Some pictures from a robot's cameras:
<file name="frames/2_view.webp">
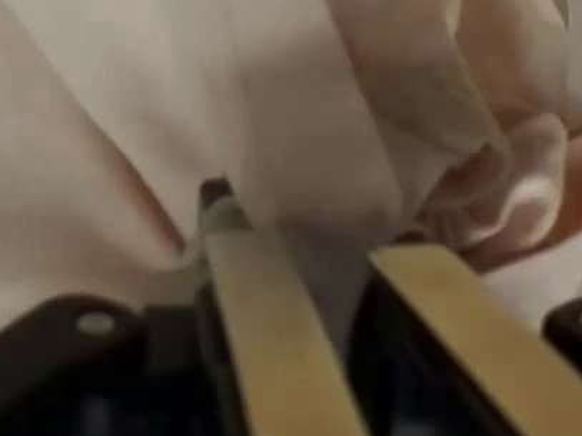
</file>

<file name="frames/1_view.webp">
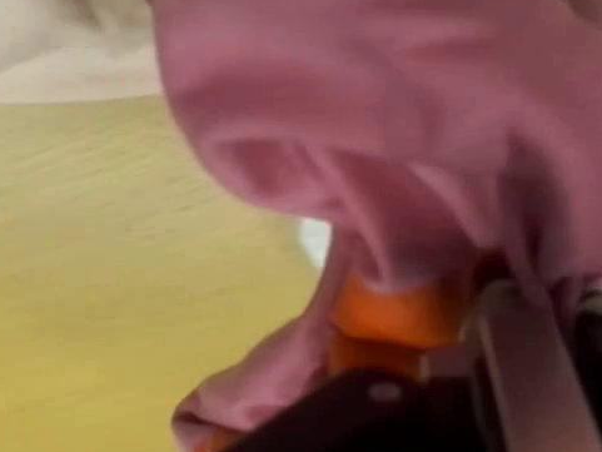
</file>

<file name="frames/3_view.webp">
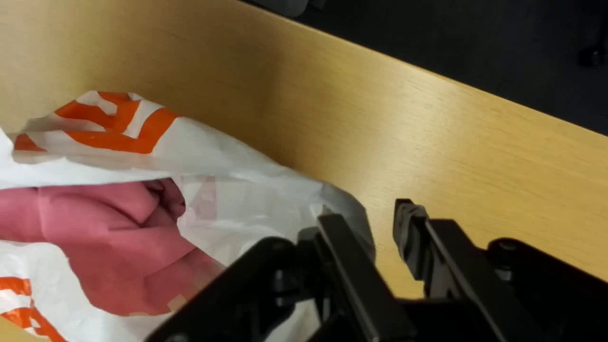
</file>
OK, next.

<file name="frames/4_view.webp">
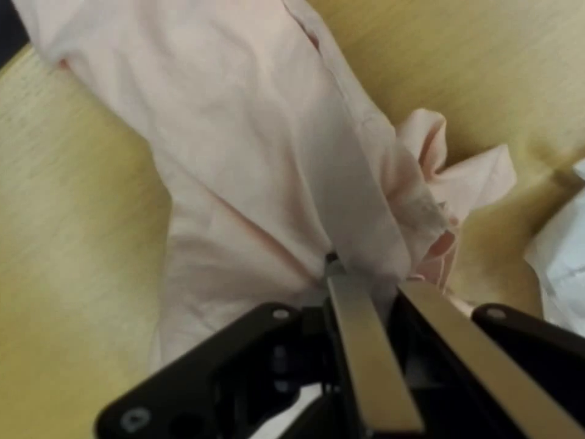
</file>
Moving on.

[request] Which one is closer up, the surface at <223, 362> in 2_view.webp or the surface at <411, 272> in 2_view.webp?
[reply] That would be the surface at <223, 362> in 2_view.webp.
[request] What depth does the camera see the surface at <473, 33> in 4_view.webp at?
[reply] I'd estimate 216 mm.
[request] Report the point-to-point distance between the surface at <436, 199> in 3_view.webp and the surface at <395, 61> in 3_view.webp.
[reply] I'd say 158 mm.
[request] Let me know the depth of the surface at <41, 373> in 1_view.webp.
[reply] Around 549 mm.
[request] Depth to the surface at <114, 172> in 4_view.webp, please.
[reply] The camera is 231 mm from the surface at <114, 172> in 4_view.webp.
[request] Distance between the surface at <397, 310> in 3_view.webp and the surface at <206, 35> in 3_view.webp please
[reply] ~330 mm
